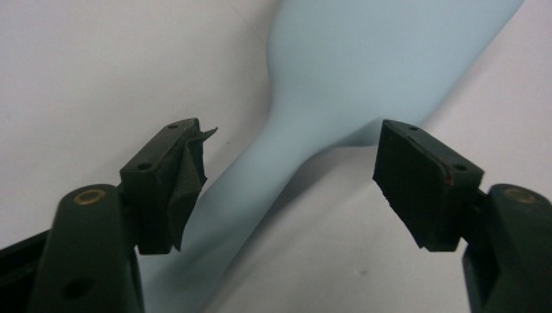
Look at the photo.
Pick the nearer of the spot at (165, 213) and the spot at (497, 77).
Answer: the spot at (165, 213)
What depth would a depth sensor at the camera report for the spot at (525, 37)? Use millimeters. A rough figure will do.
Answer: roughly 147 mm
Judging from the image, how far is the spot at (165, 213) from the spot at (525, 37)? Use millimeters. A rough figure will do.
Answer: roughly 191 mm
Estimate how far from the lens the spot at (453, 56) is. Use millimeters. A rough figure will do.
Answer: roughly 96 mm
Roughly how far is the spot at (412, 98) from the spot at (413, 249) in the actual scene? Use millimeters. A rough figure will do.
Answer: roughly 77 mm
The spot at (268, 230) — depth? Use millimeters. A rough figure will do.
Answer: roughly 131 mm
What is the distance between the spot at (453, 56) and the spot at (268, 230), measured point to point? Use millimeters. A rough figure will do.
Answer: roughly 100 mm
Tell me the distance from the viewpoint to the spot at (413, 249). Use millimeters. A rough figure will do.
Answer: roughly 134 mm
